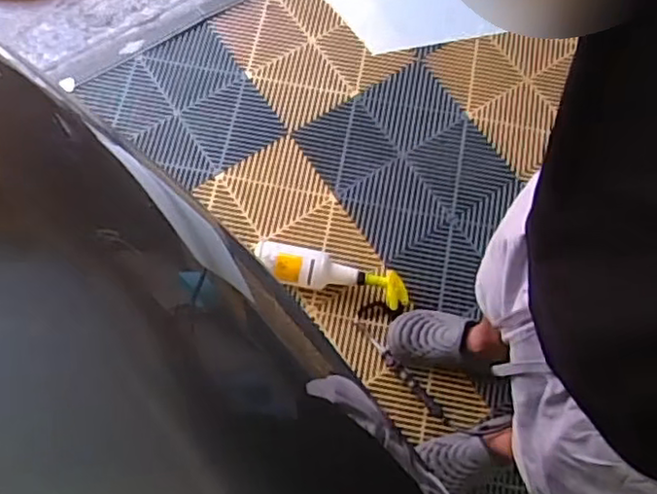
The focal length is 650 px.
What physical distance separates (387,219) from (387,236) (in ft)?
0.14

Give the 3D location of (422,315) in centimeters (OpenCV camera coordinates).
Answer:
(20.0, 14.6, 138.1)

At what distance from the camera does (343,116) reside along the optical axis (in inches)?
62.00

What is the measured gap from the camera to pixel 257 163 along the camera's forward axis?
4.884ft

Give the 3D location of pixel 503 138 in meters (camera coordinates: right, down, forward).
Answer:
(0.425, -0.263, 1.568)

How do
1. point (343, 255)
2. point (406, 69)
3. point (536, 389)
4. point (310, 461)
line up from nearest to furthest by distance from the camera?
1. point (310, 461)
2. point (536, 389)
3. point (343, 255)
4. point (406, 69)

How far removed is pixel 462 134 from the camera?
157.3 cm

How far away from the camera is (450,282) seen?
1.46 meters

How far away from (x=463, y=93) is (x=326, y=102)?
34.1cm

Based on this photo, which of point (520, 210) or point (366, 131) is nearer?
point (520, 210)

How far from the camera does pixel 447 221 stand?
1500 mm

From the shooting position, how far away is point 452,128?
157.6cm

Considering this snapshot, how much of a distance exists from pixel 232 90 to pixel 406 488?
4.266 feet

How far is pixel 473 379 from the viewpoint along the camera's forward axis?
1378mm

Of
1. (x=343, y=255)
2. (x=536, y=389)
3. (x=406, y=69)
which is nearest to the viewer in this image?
(x=536, y=389)

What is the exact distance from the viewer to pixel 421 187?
1532 millimetres

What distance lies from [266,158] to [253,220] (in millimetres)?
157

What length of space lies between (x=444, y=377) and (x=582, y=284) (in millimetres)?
972

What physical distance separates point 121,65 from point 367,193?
0.66 m

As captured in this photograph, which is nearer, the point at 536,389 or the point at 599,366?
the point at 599,366

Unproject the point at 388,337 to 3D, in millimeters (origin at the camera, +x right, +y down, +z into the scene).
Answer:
(127, 193, 1371)

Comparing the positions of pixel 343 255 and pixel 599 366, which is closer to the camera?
pixel 599 366

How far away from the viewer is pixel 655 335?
1.167ft
